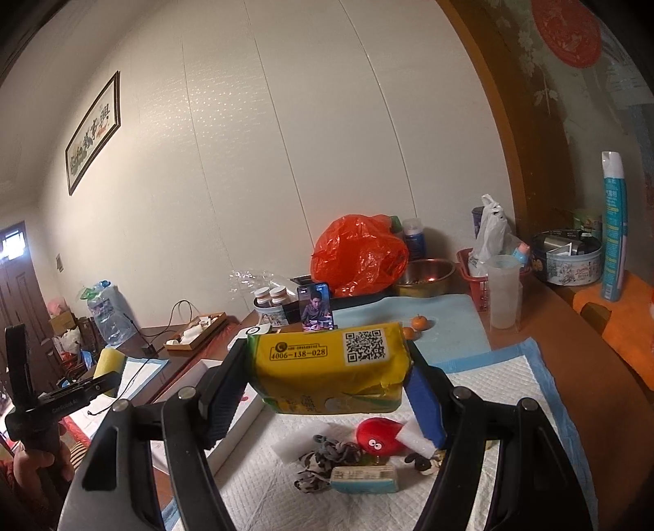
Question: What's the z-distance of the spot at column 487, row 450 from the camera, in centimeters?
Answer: 21.6 cm

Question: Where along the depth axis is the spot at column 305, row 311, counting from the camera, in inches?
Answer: 21.7 in

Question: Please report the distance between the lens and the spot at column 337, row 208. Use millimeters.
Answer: 876 mm

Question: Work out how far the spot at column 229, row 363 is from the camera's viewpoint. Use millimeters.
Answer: 89 mm

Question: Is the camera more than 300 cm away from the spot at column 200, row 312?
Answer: No

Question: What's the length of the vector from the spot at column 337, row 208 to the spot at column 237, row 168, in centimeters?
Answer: 43.6 cm

